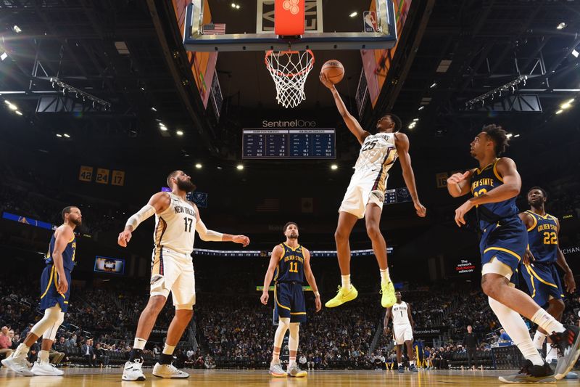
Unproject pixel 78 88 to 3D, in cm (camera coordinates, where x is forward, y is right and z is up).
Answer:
(1566, -760, 378)

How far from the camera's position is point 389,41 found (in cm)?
672

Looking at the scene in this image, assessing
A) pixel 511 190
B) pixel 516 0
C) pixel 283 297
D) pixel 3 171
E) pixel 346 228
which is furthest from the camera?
pixel 3 171

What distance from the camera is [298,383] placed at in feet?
14.6

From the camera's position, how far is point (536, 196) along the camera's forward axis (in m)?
6.14

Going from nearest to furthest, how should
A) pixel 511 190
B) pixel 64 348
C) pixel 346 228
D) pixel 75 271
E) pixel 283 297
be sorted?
1. pixel 511 190
2. pixel 346 228
3. pixel 283 297
4. pixel 64 348
5. pixel 75 271

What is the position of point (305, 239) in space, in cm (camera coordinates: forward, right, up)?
(2906, 104, -309)

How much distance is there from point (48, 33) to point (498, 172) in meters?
12.4

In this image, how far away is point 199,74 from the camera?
1174 cm

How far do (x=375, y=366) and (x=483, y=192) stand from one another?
17.2 m

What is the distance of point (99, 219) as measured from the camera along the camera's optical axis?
24203mm

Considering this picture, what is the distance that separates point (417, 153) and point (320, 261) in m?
11.3

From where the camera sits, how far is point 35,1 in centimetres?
1068

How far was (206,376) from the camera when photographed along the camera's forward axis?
6637mm

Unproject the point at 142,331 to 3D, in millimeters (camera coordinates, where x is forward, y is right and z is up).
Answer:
(4461, -1510, -1410)

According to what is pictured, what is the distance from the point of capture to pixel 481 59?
13.3 metres

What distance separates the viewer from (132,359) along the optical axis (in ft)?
14.2

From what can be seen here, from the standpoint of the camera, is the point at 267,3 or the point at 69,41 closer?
the point at 267,3

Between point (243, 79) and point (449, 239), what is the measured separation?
621 inches

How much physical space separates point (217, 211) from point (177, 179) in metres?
22.1

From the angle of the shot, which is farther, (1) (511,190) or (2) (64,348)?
(2) (64,348)

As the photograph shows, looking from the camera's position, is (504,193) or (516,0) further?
(516,0)

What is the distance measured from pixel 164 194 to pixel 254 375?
14.5 ft
